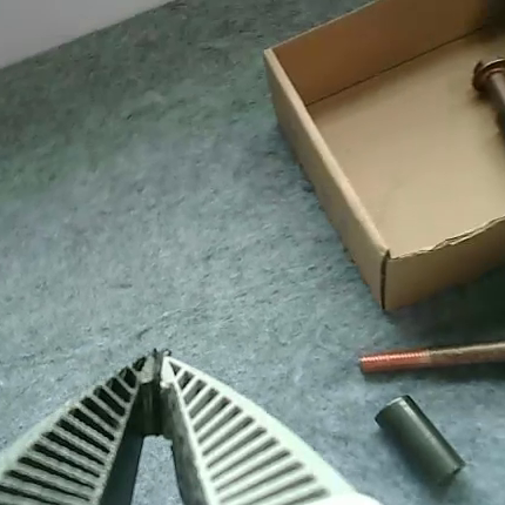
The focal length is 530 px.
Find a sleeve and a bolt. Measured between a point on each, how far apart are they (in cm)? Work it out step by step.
Sleeve: pixel (417, 438), depth ≈ 21.0 cm
Bolt: pixel (456, 354), depth ≈ 22.5 cm
Gap across the image ≈ 3.9 cm
Depth gap = 22.5 − 21.0 = 1.5 cm
Straight-line distance = √(gap across the image² + depth gap²) = √(3.9² + 1.5²) = 4.2 cm
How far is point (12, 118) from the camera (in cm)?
43.4
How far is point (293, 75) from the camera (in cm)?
31.0
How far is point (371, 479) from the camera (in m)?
0.221
